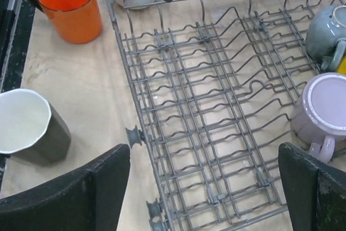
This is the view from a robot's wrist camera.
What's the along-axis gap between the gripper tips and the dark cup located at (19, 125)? 0.140 metres
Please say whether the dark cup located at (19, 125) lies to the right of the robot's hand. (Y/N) N
